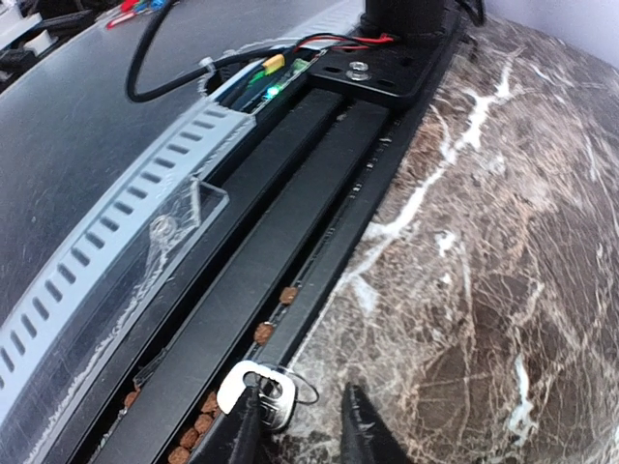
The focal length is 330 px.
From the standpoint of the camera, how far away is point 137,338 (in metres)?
0.112

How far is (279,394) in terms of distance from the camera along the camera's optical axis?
10.1 cm

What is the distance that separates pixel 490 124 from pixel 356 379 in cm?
15.9

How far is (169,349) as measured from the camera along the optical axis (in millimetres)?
111

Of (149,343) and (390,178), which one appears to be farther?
(390,178)

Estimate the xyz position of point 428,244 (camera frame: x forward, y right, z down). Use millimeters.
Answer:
(126, 52, 5)

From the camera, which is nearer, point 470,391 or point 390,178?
point 470,391

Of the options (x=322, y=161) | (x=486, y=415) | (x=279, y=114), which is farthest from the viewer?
(x=279, y=114)

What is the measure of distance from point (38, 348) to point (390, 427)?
5.79 inches

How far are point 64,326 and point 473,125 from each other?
0.759 feet

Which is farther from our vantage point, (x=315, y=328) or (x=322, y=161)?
(x=322, y=161)

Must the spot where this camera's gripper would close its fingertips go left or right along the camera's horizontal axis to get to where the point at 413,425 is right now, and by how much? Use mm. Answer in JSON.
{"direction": "right", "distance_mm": 36}

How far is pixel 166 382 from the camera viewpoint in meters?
0.104

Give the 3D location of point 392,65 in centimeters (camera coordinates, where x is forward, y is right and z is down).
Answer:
(18.3, 5.7, -10.4)

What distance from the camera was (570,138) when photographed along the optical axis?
0.513 ft

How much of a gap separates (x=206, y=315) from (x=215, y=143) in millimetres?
93

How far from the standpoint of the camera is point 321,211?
0.138 meters

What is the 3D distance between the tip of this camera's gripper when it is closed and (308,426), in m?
0.010

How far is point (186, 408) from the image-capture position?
0.323 feet

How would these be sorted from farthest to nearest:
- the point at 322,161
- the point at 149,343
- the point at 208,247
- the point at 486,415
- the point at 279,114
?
the point at 279,114 > the point at 322,161 > the point at 208,247 > the point at 149,343 > the point at 486,415

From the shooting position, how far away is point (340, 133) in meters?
0.164

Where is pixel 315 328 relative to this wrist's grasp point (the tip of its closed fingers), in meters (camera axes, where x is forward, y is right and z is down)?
(0.019, 0.005, -0.019)

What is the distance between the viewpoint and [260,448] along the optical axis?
9.1 cm

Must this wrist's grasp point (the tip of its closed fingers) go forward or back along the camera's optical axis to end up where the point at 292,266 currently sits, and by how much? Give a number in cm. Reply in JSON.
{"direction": "forward", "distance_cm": 3.3}

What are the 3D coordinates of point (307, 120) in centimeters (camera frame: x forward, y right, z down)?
(17.1, 0.4, -6.0)

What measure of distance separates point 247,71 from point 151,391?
203mm

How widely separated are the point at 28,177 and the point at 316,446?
0.777ft
